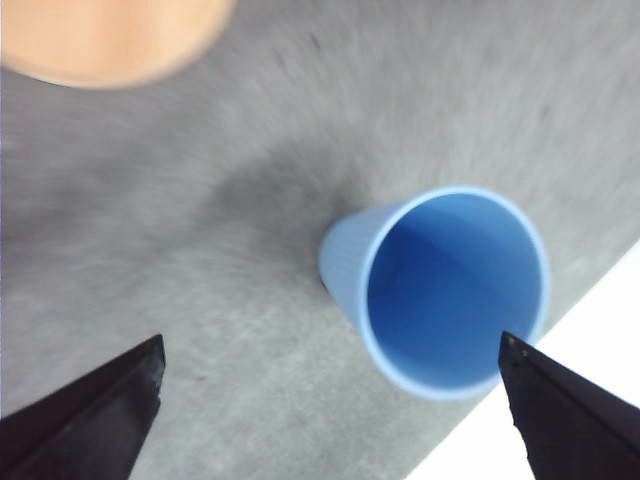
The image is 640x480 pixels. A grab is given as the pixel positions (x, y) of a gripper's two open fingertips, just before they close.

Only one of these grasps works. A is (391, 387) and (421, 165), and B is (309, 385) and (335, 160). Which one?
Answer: A

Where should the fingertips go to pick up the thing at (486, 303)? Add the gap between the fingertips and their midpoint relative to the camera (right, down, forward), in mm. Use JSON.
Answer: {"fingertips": [[399, 390], [460, 172]], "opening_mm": 90, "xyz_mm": [39, 17, 181]}

